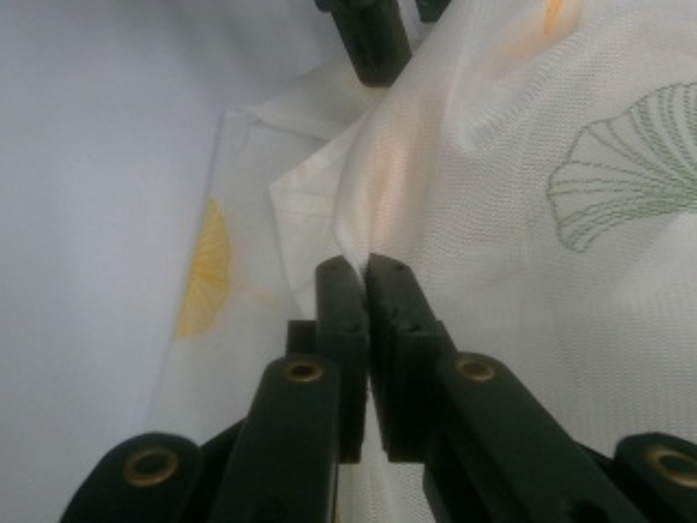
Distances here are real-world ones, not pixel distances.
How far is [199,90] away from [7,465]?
0.520ft

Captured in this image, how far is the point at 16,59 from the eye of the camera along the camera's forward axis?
0.178 metres

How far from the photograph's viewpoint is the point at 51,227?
16.9 centimetres

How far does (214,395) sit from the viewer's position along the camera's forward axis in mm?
172

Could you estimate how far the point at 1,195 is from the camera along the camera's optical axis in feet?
0.544

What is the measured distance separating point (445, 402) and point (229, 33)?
0.662 ft

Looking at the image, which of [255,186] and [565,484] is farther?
[255,186]

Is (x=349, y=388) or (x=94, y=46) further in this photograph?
(x=94, y=46)

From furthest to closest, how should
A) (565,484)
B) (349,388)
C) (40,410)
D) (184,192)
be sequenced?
(184,192) → (40,410) → (349,388) → (565,484)

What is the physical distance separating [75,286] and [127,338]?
2.7 cm

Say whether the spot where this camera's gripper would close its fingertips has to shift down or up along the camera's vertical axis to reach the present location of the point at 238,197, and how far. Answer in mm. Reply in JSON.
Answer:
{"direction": "up", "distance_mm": 33}

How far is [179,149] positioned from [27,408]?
0.365 feet

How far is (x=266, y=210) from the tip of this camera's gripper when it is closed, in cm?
9.4

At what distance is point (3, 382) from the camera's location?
153 millimetres

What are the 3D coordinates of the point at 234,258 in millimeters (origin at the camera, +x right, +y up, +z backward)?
(-46, 1, -187)

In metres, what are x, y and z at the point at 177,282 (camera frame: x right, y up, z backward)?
(-0.066, -0.008, -0.178)

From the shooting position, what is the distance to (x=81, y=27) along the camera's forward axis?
190 mm

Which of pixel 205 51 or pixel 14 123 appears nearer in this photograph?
pixel 14 123

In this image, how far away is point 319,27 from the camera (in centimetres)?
23.0

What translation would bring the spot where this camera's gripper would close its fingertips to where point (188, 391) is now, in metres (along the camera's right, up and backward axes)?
(-0.060, -0.041, -0.057)

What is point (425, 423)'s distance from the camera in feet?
0.256

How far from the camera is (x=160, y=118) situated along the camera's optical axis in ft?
0.628

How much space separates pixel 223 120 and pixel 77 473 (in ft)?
0.478

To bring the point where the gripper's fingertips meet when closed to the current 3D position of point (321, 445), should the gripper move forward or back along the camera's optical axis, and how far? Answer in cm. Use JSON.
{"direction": "back", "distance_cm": 5.6}

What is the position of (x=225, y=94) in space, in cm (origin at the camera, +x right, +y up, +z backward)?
(-5.4, 7.3, -20.4)

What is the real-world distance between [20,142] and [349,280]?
0.151 meters

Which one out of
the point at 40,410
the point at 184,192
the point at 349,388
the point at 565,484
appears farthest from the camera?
the point at 184,192
